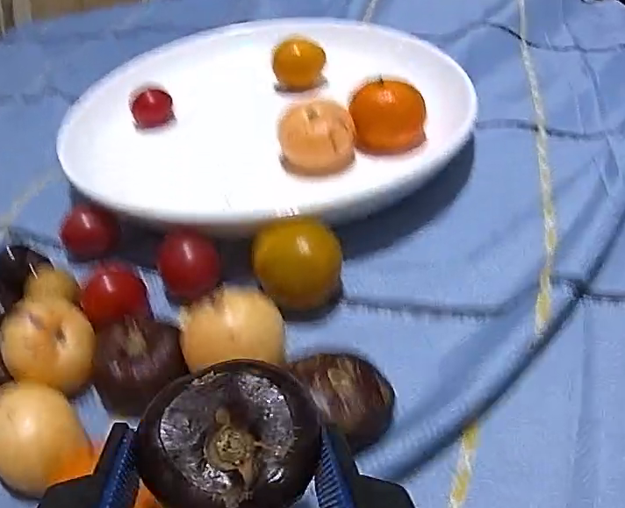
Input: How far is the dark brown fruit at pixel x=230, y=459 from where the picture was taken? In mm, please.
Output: 104 mm
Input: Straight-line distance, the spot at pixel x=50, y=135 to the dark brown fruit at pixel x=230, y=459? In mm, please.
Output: 367 mm
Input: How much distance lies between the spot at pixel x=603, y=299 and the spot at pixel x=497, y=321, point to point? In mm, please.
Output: 60 mm
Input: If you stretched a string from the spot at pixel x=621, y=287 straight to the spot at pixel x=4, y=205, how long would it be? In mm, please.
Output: 365 mm
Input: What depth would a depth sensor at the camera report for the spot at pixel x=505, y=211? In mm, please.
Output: 269 mm
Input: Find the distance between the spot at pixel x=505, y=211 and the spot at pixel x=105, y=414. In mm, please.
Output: 215 mm
